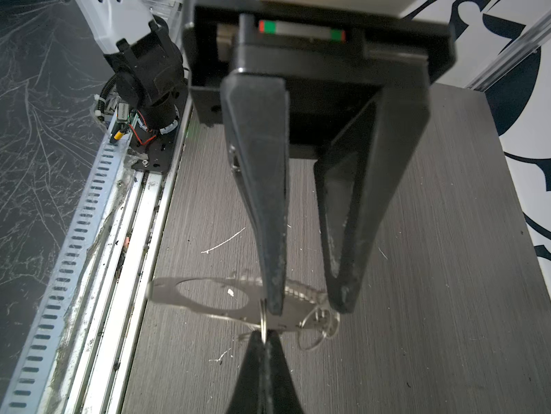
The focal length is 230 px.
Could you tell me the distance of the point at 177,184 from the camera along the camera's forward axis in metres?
0.386

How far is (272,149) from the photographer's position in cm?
7.6

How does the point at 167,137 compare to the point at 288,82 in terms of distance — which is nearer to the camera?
the point at 288,82

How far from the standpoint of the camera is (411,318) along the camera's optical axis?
0.387 metres

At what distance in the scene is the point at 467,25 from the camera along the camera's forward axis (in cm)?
56.0

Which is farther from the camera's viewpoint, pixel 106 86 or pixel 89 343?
pixel 106 86

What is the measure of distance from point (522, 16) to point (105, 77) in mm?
883

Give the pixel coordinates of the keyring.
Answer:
[262,318]

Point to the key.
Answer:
(166,292)

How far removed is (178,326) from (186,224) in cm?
13.9

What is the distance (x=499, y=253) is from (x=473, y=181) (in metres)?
0.144

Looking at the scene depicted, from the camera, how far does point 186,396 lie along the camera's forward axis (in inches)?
11.41

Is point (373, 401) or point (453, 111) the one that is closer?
point (373, 401)

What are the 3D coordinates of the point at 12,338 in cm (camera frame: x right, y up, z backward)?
(-32.9, -15.4, -26.9)

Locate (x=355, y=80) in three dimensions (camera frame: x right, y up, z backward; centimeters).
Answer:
(2.7, 4.0, -8.0)

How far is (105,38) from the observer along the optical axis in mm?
260

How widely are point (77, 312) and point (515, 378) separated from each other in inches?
26.31

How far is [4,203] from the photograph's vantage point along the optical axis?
31.8cm

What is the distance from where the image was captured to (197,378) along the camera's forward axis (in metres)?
0.299

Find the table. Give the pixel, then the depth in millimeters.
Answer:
(431, 250), 438 millimeters
